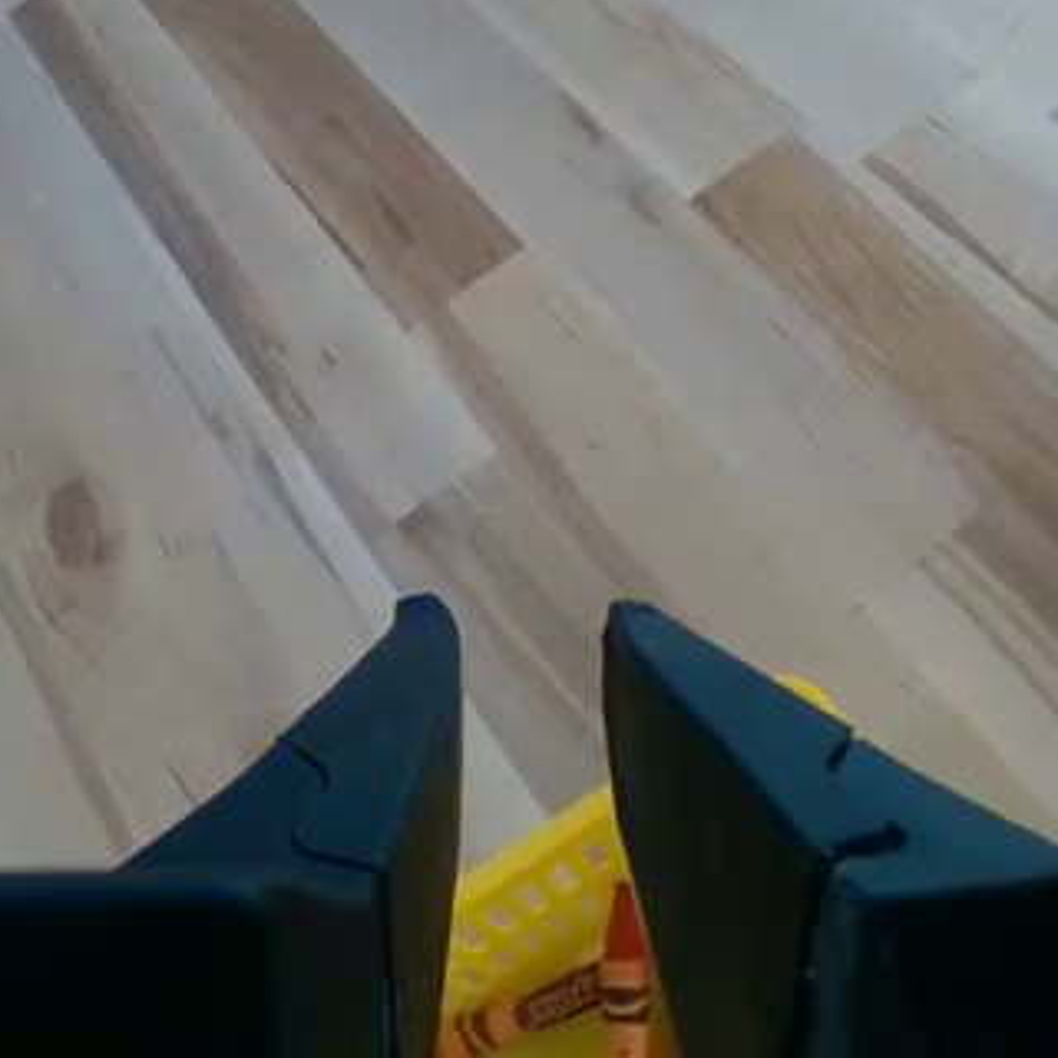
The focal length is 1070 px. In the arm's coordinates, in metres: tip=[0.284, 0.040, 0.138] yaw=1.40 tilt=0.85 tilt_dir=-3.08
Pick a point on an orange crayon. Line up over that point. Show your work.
Orange crayon: at (619, 957)
Spot straight below the gripper: (663, 837)
Offset right in the picture ≈ -0.009 m
Offset up in the picture ≈ -0.025 m
Picture right, in the arm's axes = (cos(yaw), sin(yaw)) = (cos(1.40), sin(1.40)) = (0.170, 0.985)
Picture up, in the arm's axes = (-sin(yaw), cos(yaw)) = (-0.985, 0.170)
Move = offset right × picture right + offset up × picture up = -0.009 × (0.170, 0.985) + (-0.025) × (-0.985, 0.170) = (0.023, -0.013) m
Goal = tip + move = (0.284, 0.040) + (0.023, -0.013) = (0.307, 0.027) m
Length of the move = √(0.023² + (-0.013)²) = 0.026 m
Lined up before moving (within 0.02 m)? 0.026 ≥ 0.02, so no
